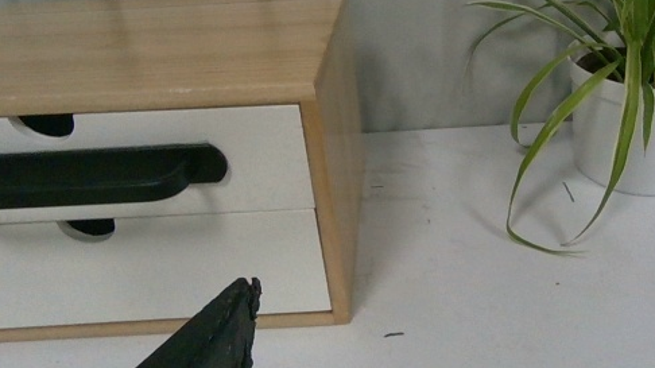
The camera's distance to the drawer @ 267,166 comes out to 35.2cm.
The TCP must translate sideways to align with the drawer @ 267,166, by 10.1cm to the left.
